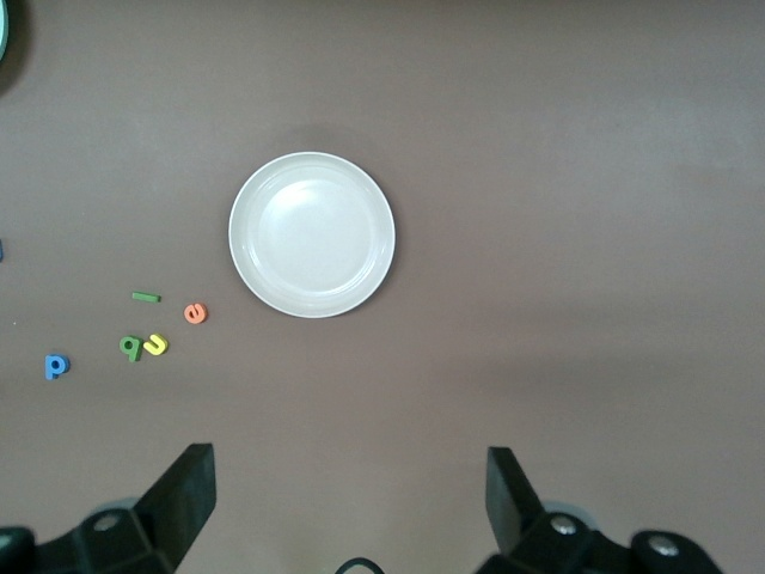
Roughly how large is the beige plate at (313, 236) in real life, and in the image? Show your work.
Physical span ≈ 20.2 cm
Edges: (227, 235), (396, 235)
Span in pixels = 396 - 227 = 169 px
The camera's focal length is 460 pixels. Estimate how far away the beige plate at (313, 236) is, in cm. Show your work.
Distance = focal length × physical span / span in pixels = 460 × 20.2 / 169 = 55.0 cm
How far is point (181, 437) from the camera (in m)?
0.62
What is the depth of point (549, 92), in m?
0.55
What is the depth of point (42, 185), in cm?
56.7
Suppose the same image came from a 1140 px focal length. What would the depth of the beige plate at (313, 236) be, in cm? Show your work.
Distance = focal length × physical span / span in pixels = 1140 × 20.2 / 169 = 136.3 cm
